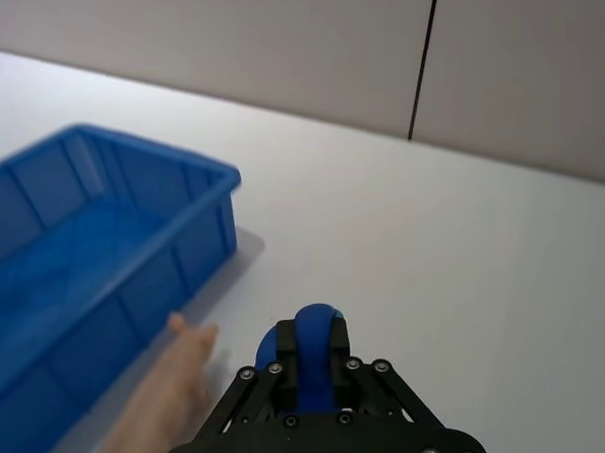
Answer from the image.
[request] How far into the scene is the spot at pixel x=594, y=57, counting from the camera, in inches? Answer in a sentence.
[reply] Measured from the camera, the spot at pixel x=594, y=57 is 13.6 inches away.
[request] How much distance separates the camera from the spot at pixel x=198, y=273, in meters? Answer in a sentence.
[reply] Along the camera's viewing axis, the spot at pixel x=198, y=273 is 0.287 meters out.
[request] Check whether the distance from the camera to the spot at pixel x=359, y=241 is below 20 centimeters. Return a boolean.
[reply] false
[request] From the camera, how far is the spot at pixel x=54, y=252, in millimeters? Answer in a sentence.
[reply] The spot at pixel x=54, y=252 is at a depth of 324 millimeters.
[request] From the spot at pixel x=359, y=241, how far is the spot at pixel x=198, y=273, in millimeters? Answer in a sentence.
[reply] The segment joining the spot at pixel x=359, y=241 and the spot at pixel x=198, y=273 has a length of 134 millimeters.
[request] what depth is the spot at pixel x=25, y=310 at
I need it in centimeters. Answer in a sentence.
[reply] Relative to the camera, the spot at pixel x=25, y=310 sits at a depth of 28.1 centimeters.
